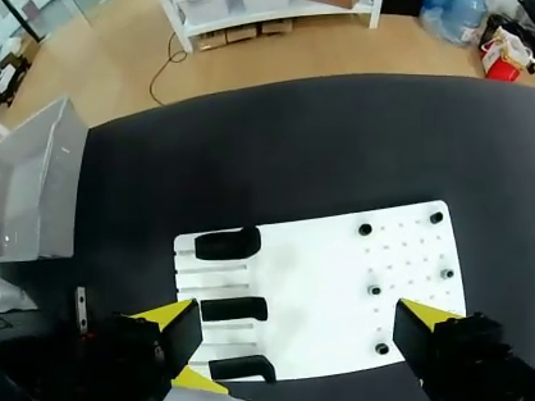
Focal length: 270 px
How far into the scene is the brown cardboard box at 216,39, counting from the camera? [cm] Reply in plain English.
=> Approximately 131 cm.
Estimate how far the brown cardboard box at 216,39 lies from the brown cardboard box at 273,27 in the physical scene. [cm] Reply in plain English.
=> approx 34 cm
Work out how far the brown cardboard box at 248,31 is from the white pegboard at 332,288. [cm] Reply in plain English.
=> approx 158 cm
